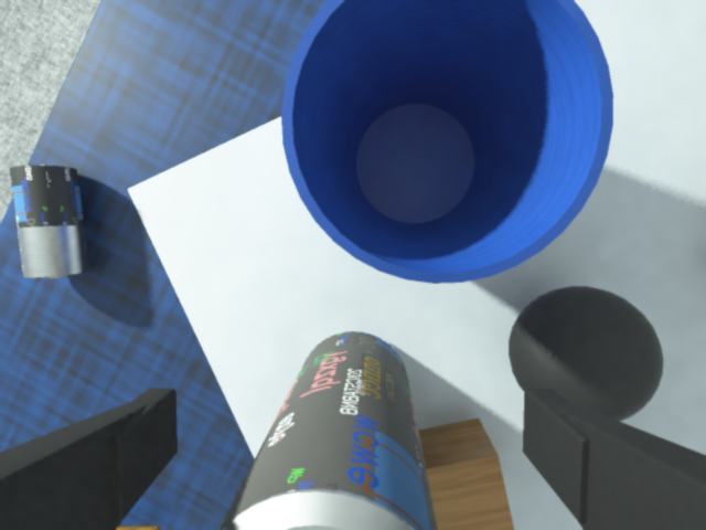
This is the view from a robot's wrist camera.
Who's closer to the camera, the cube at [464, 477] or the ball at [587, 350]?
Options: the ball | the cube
the ball
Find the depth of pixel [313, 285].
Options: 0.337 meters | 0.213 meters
0.213 meters
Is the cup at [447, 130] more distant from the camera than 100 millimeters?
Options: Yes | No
Yes
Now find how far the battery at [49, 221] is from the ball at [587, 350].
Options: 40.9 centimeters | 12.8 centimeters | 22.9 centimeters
22.9 centimeters
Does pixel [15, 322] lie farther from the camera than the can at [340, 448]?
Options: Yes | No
Yes
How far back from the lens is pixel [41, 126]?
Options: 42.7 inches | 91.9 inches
42.7 inches
